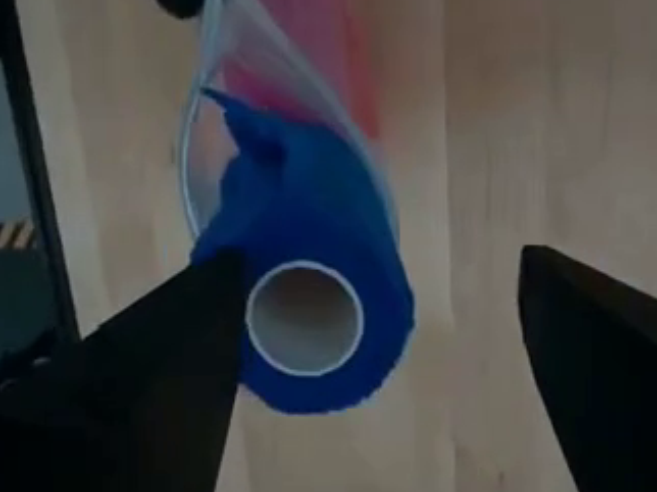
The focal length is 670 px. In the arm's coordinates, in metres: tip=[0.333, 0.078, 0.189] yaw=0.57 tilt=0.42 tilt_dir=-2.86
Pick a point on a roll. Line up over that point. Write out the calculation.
Roll: at (305, 307)
Going straight down, the gripper lands at: (388, 266)
Offset right in the picture ≈ -0.017 m
Offset up in the picture ≈ -0.012 m
Picture right, in the arm's axes = (cos(yaw), sin(yaw)) = (cos(0.57), sin(0.57)) = (0.842, 0.540)
Picture up, in the arm's axes = (-sin(yaw), cos(yaw)) = (-0.540, 0.842)
Move = offset right × picture right + offset up × picture up = -0.017 × (0.842, 0.540) + (-0.012) × (-0.540, 0.842) = (-0.008, -0.019) m
Target = tip + move = (0.333, 0.078) + (-0.008, -0.019) = (0.325, 0.059) m
Distance to move = √((-0.008)² + (-0.019)²) = 0.021 m
Lined up before moving (within 0.02 m)? 0.021 ≥ 0.02, so no
